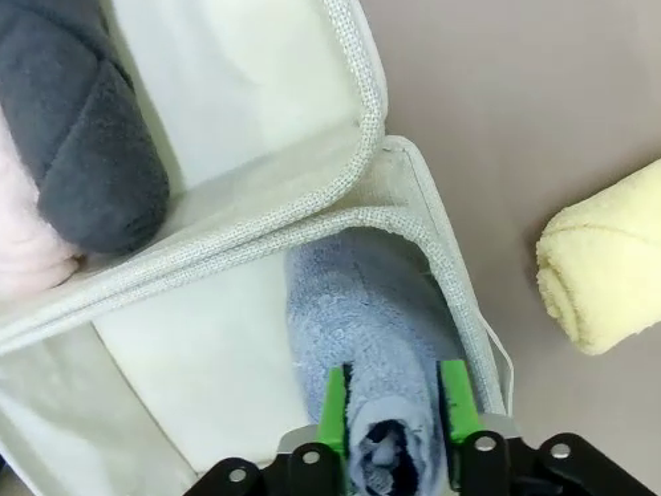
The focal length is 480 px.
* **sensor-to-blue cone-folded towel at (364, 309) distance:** 16.9 centimeters.
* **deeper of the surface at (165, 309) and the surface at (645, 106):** The surface at (165, 309).
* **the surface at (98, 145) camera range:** 22.4 centimeters.
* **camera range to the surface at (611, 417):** 33.0 centimeters.
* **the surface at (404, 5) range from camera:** 24.7 centimeters.
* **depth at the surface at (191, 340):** 33.7 centimeters.
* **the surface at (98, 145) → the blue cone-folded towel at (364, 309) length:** 16.1 centimeters.
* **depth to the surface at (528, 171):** 27.2 centimeters.
